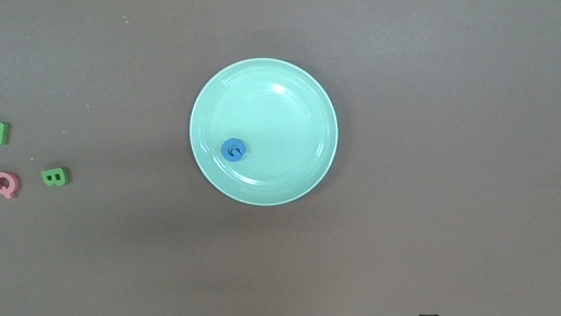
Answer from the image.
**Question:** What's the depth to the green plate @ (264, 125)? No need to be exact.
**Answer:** Around 0.59m.

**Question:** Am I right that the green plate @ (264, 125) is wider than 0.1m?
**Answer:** Yep.

